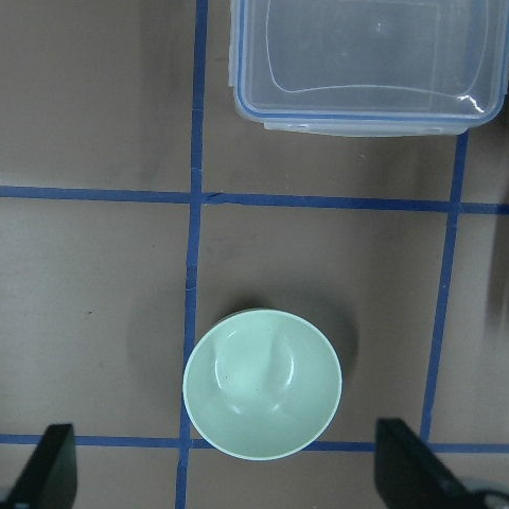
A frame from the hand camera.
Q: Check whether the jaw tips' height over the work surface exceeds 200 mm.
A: yes
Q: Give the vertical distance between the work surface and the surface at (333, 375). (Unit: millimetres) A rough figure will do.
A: 48 mm
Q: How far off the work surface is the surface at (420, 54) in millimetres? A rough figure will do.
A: 71 mm
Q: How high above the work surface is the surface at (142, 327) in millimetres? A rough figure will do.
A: 0 mm
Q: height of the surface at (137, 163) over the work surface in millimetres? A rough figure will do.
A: 0 mm
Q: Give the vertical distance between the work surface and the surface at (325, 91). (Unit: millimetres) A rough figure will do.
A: 72 mm
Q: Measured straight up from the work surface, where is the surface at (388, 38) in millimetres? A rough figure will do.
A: 69 mm
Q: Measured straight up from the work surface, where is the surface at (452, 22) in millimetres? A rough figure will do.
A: 71 mm
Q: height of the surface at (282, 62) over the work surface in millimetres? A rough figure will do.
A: 72 mm
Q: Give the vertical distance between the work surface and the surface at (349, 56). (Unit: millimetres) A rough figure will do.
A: 70 mm
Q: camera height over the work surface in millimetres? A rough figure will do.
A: 449 mm
